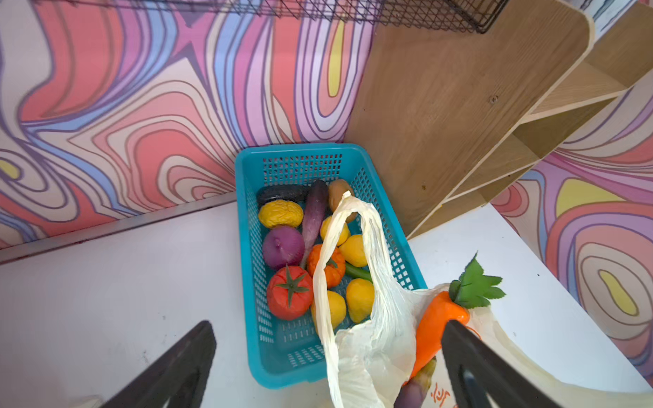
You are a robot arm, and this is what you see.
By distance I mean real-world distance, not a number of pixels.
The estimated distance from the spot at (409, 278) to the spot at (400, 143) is 21.3cm.
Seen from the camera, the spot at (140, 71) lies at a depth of 30.3cm.
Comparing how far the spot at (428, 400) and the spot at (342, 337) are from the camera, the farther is the spot at (428, 400).
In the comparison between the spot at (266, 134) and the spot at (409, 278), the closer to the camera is the spot at (409, 278).
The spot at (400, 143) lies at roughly 41.1cm from the camera.
